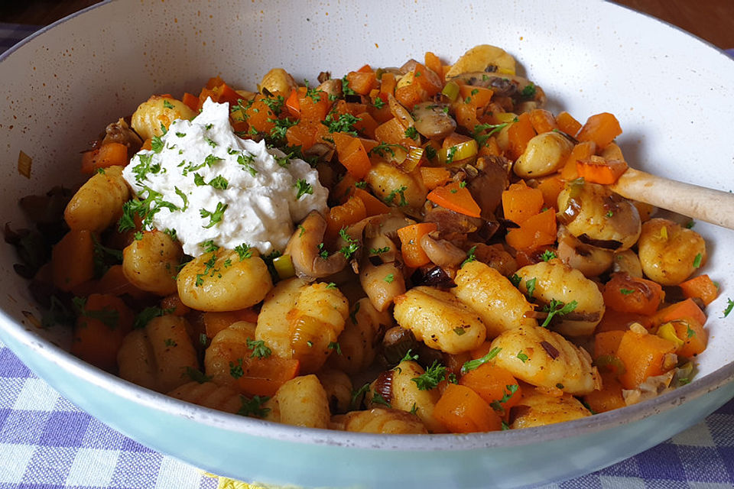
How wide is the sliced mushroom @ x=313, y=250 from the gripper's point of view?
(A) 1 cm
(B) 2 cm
(B)
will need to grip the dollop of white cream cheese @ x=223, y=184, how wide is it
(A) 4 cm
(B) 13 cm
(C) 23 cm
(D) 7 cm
(D)
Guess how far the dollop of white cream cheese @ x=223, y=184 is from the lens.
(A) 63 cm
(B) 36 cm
(B)
